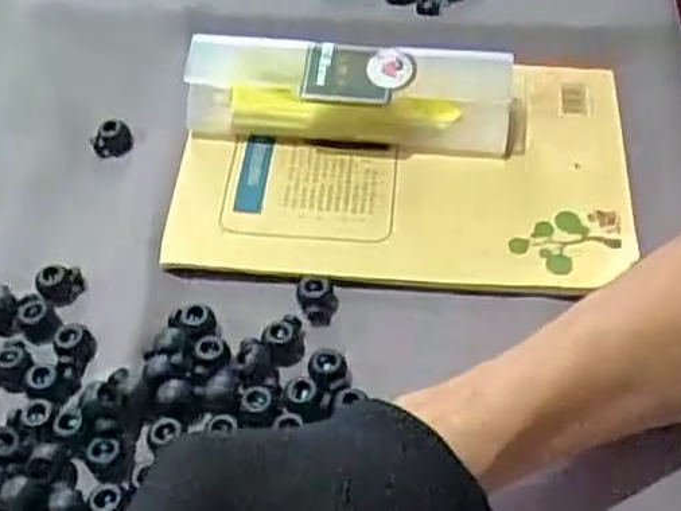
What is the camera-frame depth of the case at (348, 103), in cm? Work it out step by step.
Opposite edges: (183, 80), (512, 99)
Physical size across the line of sight ~ 15.7 cm
Apparent size = sqrt((512 - 183)**2 + (99 - 80)**2) = 330 px
Focal length ~ 890 px
Distance from the camera = focal length * physical size / apparent size = 890 * 15.7 / 330 = 42.3 cm
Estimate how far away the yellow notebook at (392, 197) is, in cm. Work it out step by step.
Opposite edges: (177, 173), (631, 191)
Physical size across the line of sight ~ 21.3 cm
Apparent size = sqrt((631 - 177)**2 + (191 - 173)**2) = 454 px
Distance from the camera = focal length * physical size / apparent size = 890 * 21.3 / 454 = 41.8 cm
